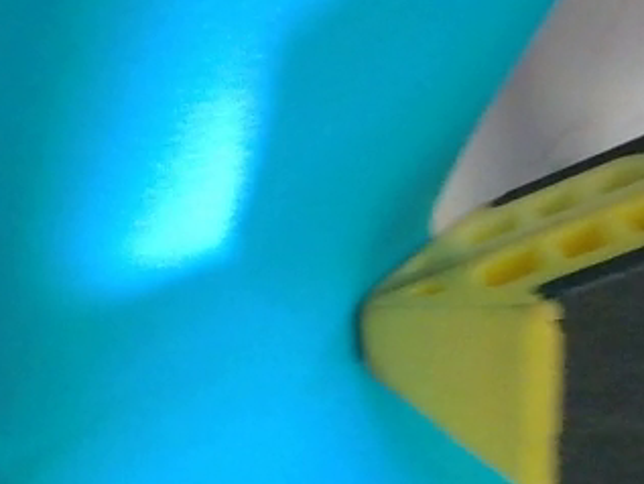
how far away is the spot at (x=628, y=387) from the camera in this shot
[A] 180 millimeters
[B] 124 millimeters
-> B
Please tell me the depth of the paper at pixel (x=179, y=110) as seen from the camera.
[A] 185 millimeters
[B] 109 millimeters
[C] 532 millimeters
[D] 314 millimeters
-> B
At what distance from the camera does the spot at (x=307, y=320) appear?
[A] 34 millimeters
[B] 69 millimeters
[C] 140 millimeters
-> C
